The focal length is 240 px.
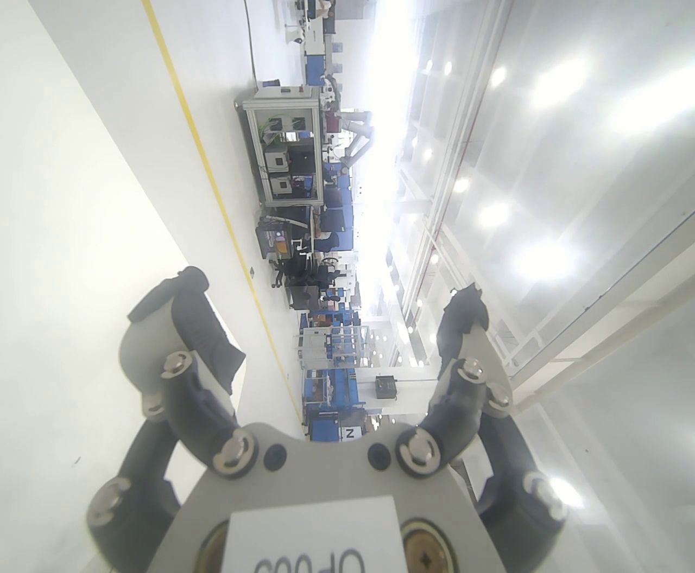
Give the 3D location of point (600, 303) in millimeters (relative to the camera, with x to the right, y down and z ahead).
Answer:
(3971, 275, 3604)

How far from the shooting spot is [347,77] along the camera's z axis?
5.698 meters

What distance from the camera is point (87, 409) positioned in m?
0.329

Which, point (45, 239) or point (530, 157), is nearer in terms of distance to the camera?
point (45, 239)

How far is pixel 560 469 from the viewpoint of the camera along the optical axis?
4475mm

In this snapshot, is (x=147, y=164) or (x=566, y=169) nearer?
(x=147, y=164)

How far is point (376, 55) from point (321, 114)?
4.430m

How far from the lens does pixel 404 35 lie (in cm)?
549.8

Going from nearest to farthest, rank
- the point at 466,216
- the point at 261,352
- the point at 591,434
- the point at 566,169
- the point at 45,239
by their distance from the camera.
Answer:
1. the point at 45,239
2. the point at 261,352
3. the point at 566,169
4. the point at 591,434
5. the point at 466,216

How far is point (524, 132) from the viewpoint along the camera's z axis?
4.278 meters

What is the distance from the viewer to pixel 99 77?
3.583 feet

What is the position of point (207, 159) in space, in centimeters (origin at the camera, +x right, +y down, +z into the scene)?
(-103.0, -101.6, 197.1)

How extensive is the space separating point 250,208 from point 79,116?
8.959ft

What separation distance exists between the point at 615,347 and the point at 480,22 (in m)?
6.116

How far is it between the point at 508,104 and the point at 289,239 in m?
4.848

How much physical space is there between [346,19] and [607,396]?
8585 millimetres

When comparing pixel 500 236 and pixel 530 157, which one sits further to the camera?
pixel 500 236

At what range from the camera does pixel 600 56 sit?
316.3cm

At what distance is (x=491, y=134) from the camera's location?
491.6cm

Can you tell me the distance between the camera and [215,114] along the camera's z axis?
211.8cm

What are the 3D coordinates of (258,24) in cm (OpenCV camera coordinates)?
(-100.3, -343.9, 319.5)

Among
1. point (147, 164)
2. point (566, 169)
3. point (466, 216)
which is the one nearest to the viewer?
point (147, 164)

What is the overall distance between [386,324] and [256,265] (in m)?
5.450
